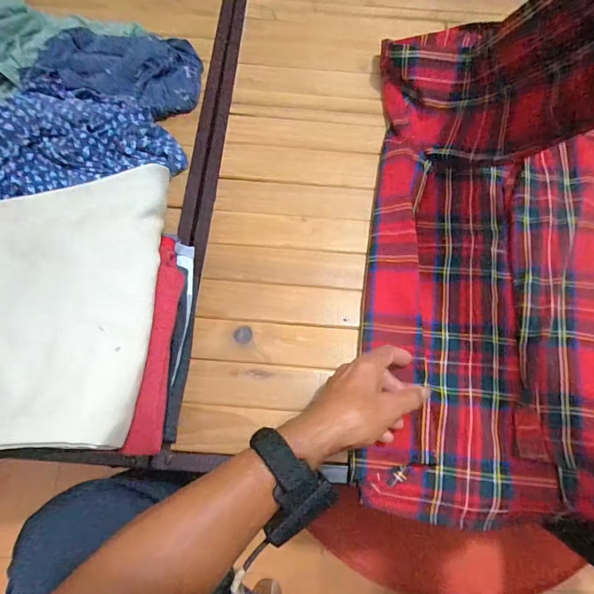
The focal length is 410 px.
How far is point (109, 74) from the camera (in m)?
0.570
